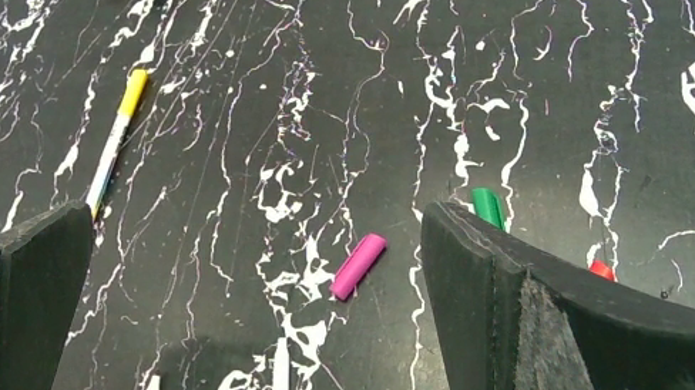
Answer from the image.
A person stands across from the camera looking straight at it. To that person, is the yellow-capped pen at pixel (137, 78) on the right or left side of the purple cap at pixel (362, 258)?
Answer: right
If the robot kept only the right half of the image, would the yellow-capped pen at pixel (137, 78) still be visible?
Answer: no
